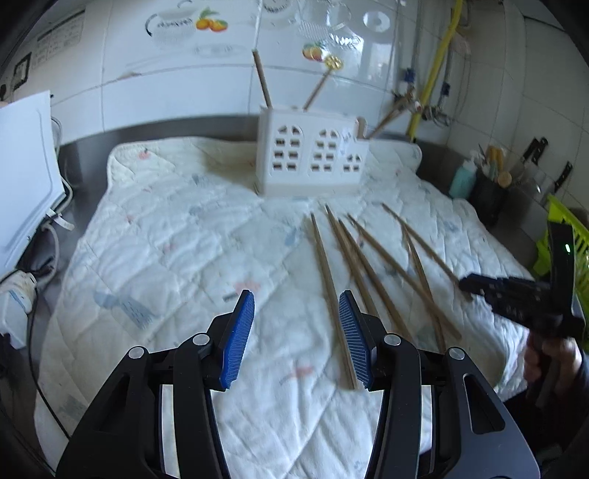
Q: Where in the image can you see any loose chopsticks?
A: [328, 280]
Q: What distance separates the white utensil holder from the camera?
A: 34 cm.
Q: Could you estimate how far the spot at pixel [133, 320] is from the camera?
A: 15 cm.
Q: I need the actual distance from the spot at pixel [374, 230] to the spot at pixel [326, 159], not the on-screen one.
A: 14 cm.
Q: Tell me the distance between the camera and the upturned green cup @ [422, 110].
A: Upturned green cup not visible.
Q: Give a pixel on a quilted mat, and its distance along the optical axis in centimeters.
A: [177, 258], 23 cm
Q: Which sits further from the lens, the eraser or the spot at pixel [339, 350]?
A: Not in the image.
